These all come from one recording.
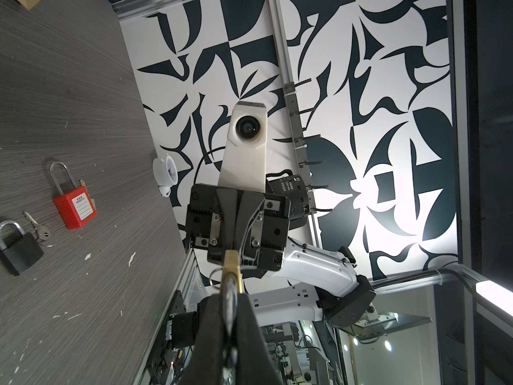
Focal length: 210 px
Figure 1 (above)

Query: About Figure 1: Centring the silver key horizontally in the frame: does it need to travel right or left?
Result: Right
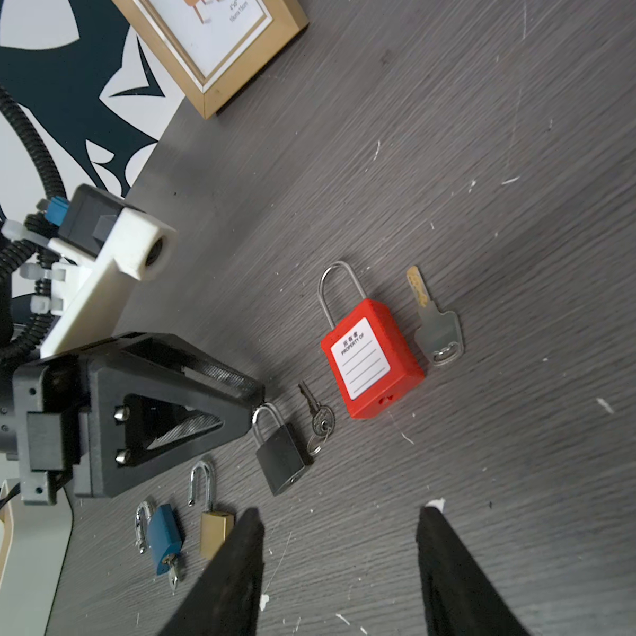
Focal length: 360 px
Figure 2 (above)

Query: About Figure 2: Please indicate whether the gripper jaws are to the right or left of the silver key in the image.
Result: Left
